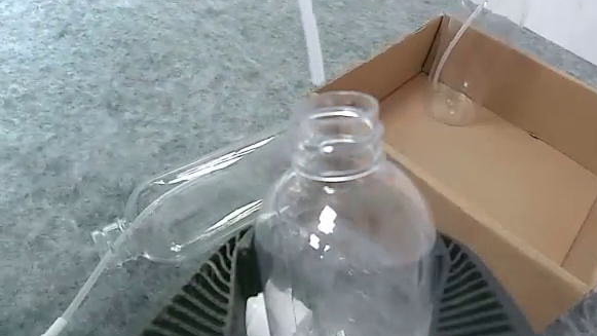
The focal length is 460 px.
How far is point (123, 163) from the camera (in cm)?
26.4
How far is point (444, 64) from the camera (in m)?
0.350
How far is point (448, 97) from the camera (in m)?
0.360
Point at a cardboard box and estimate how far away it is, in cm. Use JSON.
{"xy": [530, 185], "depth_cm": 32.8}
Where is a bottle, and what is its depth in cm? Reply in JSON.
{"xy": [327, 263], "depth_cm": 11.0}
